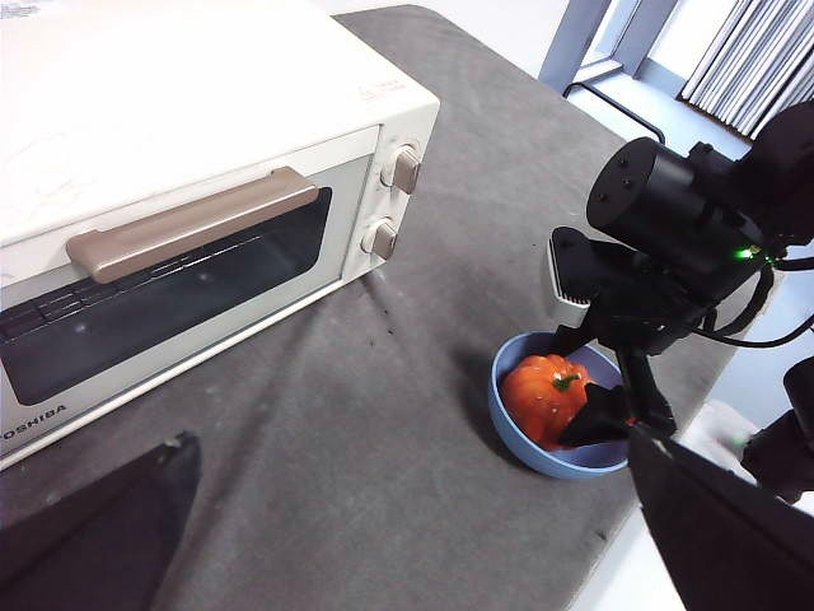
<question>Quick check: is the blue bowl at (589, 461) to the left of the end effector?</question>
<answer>no</answer>
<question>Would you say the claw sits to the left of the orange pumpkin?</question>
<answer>yes</answer>
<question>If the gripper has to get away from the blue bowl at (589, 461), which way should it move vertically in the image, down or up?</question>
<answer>up</answer>
